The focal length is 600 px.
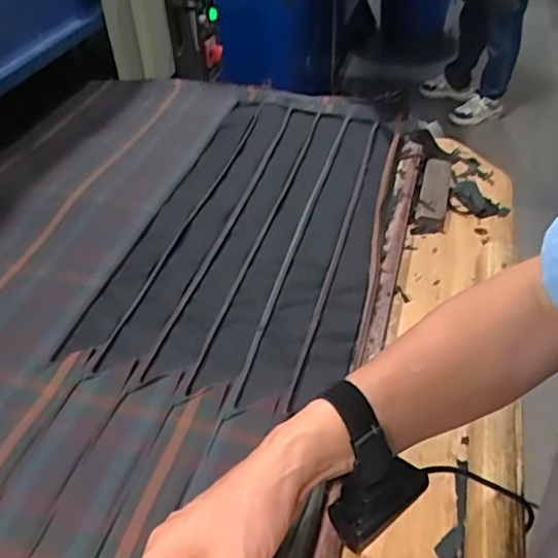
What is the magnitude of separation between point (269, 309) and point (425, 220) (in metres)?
0.28

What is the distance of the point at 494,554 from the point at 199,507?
24.2 centimetres

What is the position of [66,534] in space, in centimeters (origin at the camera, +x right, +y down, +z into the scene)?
(-16.0, 19.3, 45.0)

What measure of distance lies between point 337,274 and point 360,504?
33.3cm

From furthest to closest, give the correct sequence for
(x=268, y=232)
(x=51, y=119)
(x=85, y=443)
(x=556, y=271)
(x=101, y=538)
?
1. (x=51, y=119)
2. (x=268, y=232)
3. (x=85, y=443)
4. (x=101, y=538)
5. (x=556, y=271)

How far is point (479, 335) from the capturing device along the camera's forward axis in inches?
16.17

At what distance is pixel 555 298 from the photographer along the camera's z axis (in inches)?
15.65

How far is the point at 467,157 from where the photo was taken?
0.94 m

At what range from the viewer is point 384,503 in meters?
0.40

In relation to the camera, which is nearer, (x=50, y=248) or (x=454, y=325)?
(x=454, y=325)

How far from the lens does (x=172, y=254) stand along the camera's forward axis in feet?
2.31

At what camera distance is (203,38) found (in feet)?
4.38

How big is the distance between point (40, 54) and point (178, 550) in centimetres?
80.7

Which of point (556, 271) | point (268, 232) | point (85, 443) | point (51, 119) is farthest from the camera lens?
point (51, 119)

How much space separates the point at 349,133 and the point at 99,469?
64.0cm

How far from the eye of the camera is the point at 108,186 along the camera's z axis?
79.2cm

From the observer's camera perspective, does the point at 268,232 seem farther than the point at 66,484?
Yes

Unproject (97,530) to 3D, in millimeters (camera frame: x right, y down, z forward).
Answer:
(-138, 192, 455)

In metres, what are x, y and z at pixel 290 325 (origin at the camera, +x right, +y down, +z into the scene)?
(0.012, 0.049, 0.626)

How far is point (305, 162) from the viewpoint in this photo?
2.859 feet

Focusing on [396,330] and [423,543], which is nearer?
[423,543]

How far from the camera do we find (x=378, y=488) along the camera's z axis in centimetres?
39.6

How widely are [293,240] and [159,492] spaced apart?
1.163 feet
